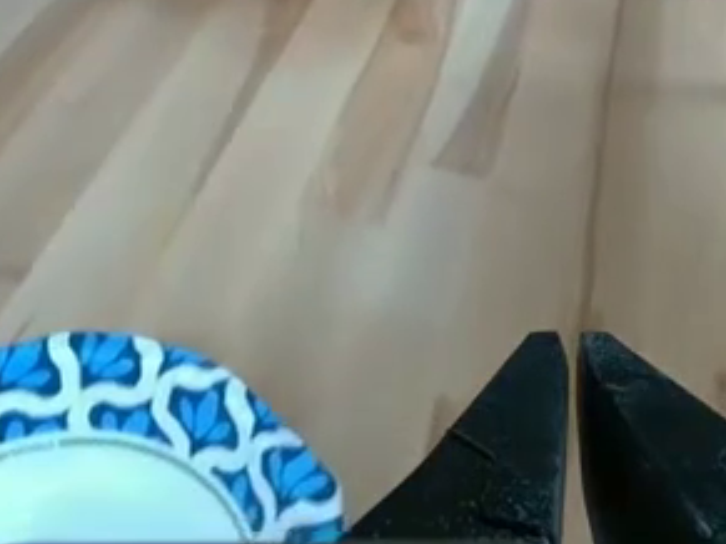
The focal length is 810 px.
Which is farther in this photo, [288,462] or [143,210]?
[143,210]

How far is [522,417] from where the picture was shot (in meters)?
0.08

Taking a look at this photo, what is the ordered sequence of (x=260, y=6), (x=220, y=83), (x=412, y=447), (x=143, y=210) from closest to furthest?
(x=412, y=447), (x=143, y=210), (x=220, y=83), (x=260, y=6)

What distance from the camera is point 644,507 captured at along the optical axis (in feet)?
0.24

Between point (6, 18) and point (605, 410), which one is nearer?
point (605, 410)

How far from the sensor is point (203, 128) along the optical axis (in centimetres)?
42.7

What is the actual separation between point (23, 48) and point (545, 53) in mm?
290

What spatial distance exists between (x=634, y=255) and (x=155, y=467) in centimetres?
24.4

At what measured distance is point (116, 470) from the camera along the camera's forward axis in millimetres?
313

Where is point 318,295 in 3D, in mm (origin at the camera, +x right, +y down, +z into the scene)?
(-18, 10, 372)

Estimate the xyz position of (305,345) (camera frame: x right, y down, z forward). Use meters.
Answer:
(-0.023, 0.031, 0.357)

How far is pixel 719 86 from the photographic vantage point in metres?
0.49

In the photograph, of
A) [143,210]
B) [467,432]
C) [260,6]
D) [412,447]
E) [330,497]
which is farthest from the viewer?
[260,6]

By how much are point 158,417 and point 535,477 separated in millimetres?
254

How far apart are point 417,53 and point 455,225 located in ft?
0.44

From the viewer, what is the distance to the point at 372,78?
0.46 metres

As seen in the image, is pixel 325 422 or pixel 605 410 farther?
pixel 325 422

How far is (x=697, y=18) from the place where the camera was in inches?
21.12

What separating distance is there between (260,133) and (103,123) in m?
0.07

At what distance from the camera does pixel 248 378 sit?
0.34 m

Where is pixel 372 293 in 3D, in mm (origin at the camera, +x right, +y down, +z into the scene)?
(6, 10, 376)

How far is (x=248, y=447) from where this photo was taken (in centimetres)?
28.9

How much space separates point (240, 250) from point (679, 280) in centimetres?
21.5
